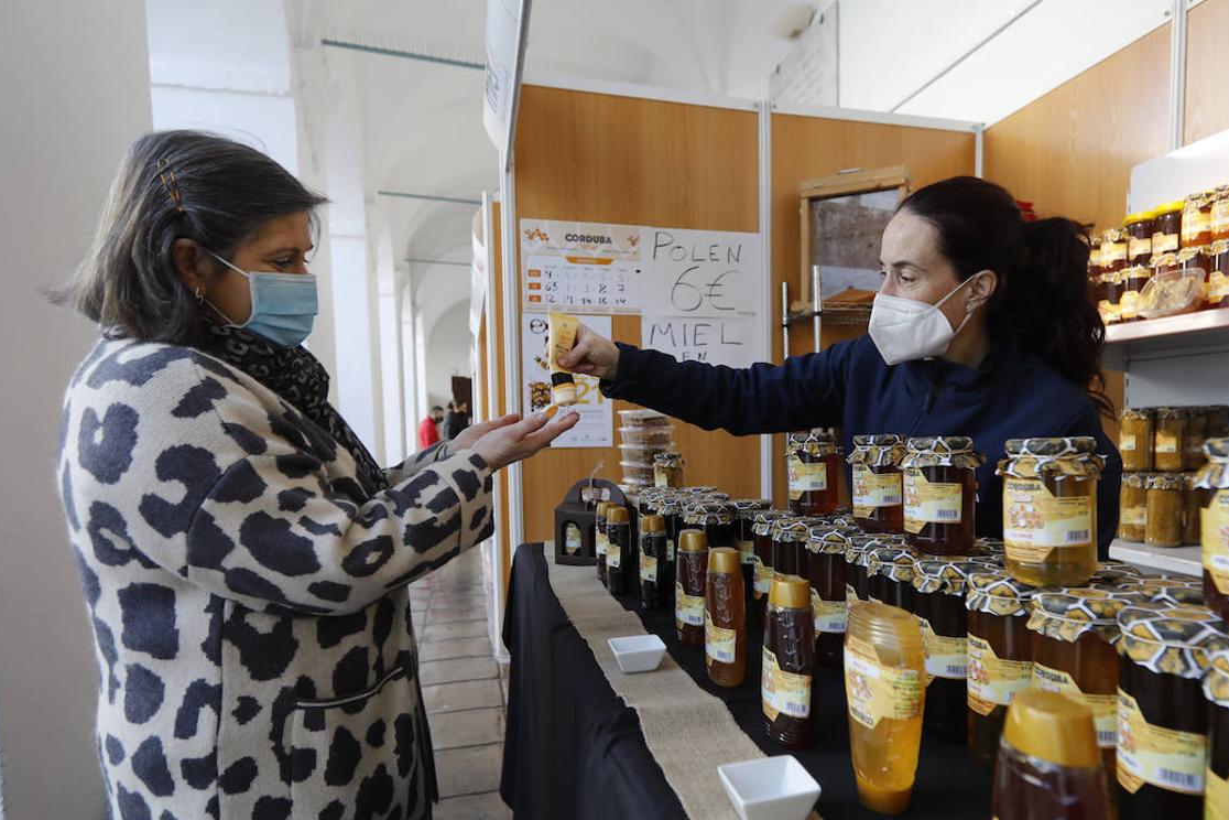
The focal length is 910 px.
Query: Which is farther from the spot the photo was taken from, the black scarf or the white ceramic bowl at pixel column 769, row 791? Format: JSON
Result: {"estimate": "black scarf"}
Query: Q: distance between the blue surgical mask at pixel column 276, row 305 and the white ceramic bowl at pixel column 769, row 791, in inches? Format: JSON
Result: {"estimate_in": 29.4}
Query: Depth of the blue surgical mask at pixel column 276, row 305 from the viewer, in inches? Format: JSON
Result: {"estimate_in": 40.0}
